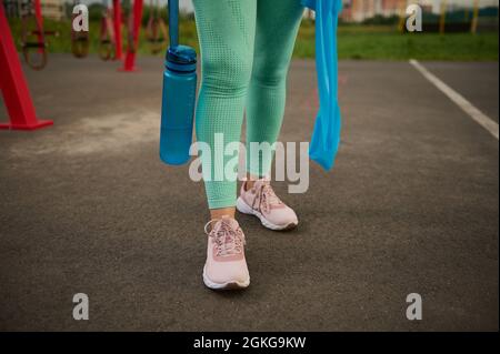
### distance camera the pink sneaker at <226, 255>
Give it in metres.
1.56 m

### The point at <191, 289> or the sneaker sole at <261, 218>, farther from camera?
The sneaker sole at <261, 218>

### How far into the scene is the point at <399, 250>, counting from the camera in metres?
1.72 m

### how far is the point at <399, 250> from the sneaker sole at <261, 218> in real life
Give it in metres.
0.37 m

